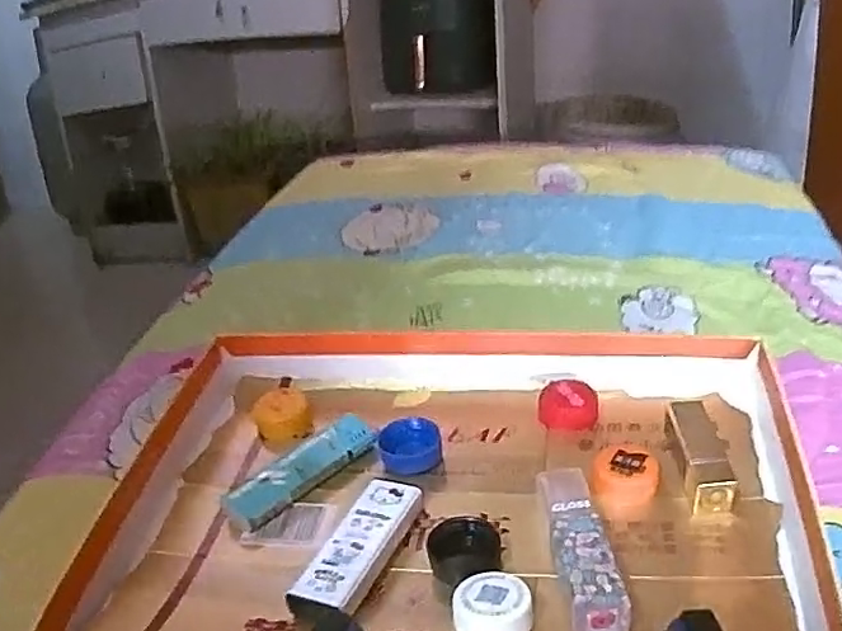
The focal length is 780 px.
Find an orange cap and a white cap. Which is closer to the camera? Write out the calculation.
Orange cap: at (625, 474), depth ≈ 34.0 cm
White cap: at (490, 606), depth ≈ 27.9 cm
Compare the depths: 27.9 < 34.0
Closer: white cap
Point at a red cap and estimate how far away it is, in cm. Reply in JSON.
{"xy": [568, 405], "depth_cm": 38.4}
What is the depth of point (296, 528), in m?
0.338
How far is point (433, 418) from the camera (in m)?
0.399
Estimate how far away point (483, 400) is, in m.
0.409
